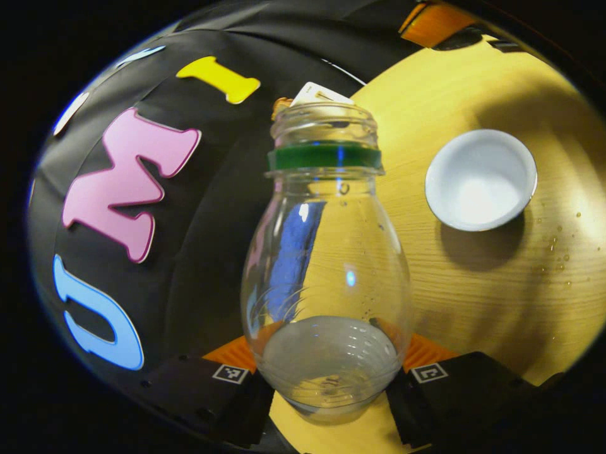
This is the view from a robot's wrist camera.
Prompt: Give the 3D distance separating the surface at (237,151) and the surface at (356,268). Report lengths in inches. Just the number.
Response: 19.5

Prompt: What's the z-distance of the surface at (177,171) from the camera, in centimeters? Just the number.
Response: 38.2

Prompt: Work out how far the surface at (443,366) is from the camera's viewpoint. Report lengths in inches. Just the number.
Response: 2.0

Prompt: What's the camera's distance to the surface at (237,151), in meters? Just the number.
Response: 0.464

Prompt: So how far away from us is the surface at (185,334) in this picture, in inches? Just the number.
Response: 14.0

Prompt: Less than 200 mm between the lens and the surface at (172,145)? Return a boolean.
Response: false

